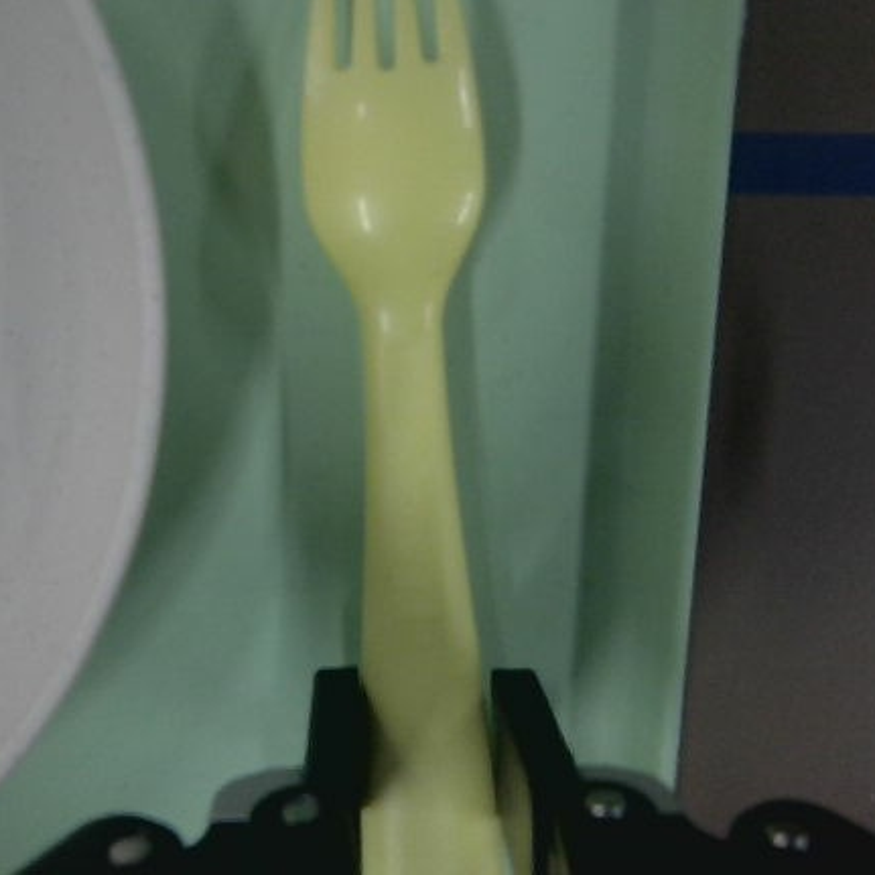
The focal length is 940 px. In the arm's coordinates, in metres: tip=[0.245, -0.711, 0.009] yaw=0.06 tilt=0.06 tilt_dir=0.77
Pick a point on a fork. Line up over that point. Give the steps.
Fork: at (392, 226)
Spot straight below the gripper: (425, 730)
Gap right in the picture ≈ -0.004 m
Gap up in the picture ≈ 0.083 m
Picture right, in the arm's axes = (cos(yaw), sin(yaw)) = (cos(0.06), sin(0.06)) = (0.998, 0.060)
Picture up, in the arm's axes = (-sin(yaw), cos(yaw)) = (-0.060, 0.998)
Move = gap right × picture right + gap up × picture up = -0.004 × (0.998, 0.060) + 0.083 × (-0.060, 0.998) = (-0.009, 0.083) m
Target = tip + move = (0.245, -0.711) + (-0.009, 0.083) = (0.236, -0.628) m
Distance to move = √((-0.009)² + 0.083²) = 0.083 m
Lined up before moving (within 0.02 m)? 0.083 ≥ 0.02, so no
